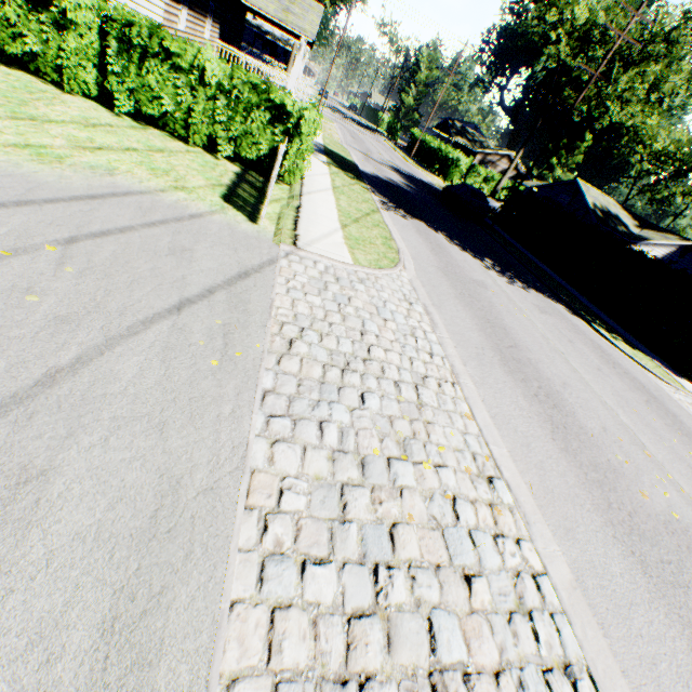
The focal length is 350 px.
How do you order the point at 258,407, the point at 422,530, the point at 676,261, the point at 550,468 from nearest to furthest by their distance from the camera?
the point at 422,530, the point at 258,407, the point at 550,468, the point at 676,261

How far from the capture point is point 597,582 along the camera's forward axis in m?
3.83

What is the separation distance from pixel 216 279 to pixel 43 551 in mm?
3871

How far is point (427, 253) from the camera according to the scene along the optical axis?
1176 centimetres

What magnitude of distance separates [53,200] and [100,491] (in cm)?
477

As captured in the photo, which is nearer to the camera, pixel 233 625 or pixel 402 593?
pixel 233 625

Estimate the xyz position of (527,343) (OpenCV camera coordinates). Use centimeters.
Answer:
(468, -7, 895)

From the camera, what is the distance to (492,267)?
14.4 metres

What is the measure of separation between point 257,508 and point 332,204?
32.8ft

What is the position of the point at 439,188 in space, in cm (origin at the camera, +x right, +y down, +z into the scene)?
(817, -1374, 3022)

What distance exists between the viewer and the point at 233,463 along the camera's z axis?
10.3ft

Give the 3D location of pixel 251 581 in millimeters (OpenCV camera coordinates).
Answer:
(-686, 1705, 2508)

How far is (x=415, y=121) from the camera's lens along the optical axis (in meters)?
76.8

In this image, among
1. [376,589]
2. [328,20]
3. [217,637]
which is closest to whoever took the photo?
[217,637]

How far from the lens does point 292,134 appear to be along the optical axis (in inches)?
386

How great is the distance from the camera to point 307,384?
4.31 metres

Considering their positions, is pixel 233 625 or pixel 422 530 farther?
pixel 422 530

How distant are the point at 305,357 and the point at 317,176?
10777mm

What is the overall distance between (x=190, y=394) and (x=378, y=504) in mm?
2182

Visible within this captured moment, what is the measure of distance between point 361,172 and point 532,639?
20352mm

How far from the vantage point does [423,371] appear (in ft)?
18.6

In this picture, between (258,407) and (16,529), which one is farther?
(258,407)

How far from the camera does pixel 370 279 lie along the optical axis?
769 centimetres
